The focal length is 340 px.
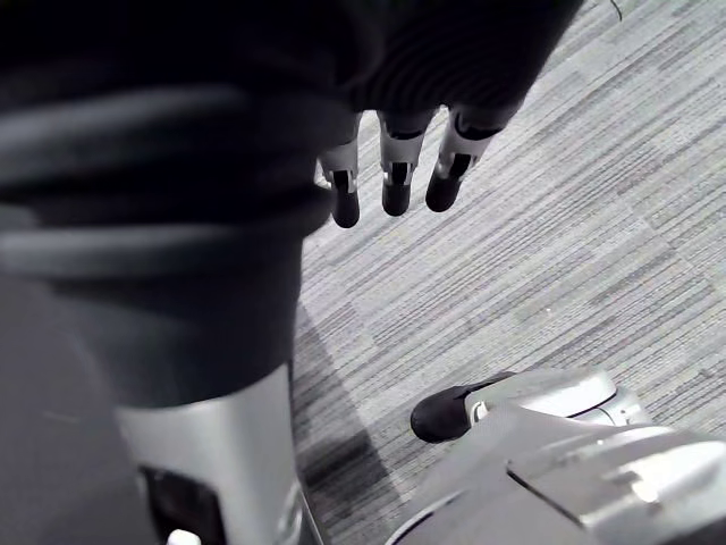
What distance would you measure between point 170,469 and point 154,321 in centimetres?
3.7

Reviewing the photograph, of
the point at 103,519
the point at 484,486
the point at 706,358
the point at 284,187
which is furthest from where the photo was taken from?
the point at 706,358

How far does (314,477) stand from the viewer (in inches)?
25.08

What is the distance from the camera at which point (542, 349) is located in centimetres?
54.6

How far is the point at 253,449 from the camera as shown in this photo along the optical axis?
0.260 feet

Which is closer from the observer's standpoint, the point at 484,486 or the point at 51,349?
the point at 484,486

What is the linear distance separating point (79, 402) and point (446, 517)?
0.760ft

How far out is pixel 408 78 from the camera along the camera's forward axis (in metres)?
0.070

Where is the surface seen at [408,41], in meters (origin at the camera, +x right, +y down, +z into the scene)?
(0.010, -0.043, 0.061)

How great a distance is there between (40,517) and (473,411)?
316 mm

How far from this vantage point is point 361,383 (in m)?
0.646

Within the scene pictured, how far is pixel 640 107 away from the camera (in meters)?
0.572

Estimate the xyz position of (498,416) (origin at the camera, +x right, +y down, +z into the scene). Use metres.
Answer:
(0.094, 0.084, 0.221)

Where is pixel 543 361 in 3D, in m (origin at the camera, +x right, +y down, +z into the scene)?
(0.300, 0.121, 0.540)

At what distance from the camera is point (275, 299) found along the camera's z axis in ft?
0.225

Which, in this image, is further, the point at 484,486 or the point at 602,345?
the point at 602,345

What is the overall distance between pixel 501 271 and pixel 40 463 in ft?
1.987

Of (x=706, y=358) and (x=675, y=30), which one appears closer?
(x=706, y=358)

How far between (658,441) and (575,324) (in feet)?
1.579

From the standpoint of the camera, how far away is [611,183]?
563 millimetres

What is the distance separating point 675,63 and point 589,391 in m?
0.656

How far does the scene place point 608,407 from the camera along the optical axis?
0.247 m

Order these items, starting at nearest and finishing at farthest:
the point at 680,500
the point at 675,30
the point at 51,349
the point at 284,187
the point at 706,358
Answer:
1. the point at 284,187
2. the point at 680,500
3. the point at 51,349
4. the point at 706,358
5. the point at 675,30
